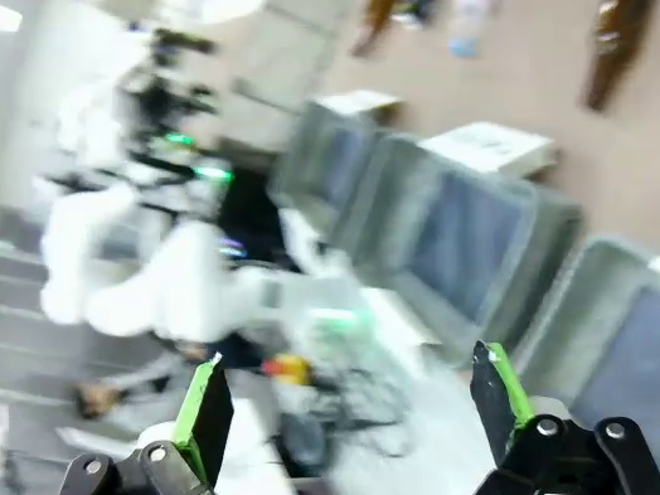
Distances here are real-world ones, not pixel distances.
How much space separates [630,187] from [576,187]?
0.073 meters

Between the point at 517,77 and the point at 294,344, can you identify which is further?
the point at 294,344

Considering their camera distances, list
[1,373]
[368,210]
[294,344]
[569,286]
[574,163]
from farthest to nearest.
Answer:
[1,373] → [294,344] → [368,210] → [574,163] → [569,286]

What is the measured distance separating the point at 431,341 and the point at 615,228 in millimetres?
250

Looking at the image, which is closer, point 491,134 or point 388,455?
point 491,134

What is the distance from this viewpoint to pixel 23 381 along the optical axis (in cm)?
265.3

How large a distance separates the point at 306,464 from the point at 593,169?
0.916 m

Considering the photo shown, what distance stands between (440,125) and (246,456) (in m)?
0.909

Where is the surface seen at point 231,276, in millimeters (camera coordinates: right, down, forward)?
(-218, 63, 992)

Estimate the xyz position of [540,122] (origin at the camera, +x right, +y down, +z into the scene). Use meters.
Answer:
(0.281, -0.168, 0.551)

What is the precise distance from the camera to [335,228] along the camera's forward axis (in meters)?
0.725

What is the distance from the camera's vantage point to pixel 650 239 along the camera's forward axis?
0.390 meters

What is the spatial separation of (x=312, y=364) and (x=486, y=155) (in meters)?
0.782

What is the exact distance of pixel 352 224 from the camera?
704mm

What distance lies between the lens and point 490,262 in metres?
0.556

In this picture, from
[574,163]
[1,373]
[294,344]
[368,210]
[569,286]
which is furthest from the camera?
[1,373]

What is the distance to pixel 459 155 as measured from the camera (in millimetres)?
506

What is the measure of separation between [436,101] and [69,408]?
3110 millimetres

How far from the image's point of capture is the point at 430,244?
0.643m

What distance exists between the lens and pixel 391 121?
2.804 ft

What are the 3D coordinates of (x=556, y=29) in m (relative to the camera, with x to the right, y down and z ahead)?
(0.323, -0.315, 0.551)

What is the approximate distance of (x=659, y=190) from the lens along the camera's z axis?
39.1 centimetres

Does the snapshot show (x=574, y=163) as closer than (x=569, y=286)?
No
